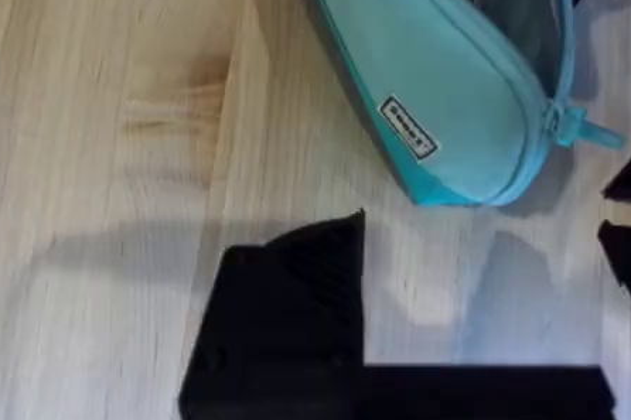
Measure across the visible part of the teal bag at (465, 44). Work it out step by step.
Real size ≈ 10.9 cm
Opposite edges: (350, 78), (571, 14)
Apparent size = √((571 - 350)² + (78 - 14)²) = 230 px
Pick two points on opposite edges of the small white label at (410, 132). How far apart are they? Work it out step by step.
Real size ≈ 3.4 cm
Opposite edges: (384, 103), (430, 155)
Apparent size = √((430 - 384)² + (155 - 103)²) = 69 px
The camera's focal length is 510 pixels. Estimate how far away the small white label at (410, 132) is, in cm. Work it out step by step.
Distance from the camera = focal length · real size / apparent size = 510 · 3.4 / 69 = 25.1 cm
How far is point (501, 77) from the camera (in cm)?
21.1
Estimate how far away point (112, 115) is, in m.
0.259
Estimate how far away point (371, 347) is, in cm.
27.3
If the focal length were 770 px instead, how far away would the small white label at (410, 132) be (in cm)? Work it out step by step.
Distance from the camera = focal length · real size / apparent size = 770 · 3.4 / 69 = 37.9 cm
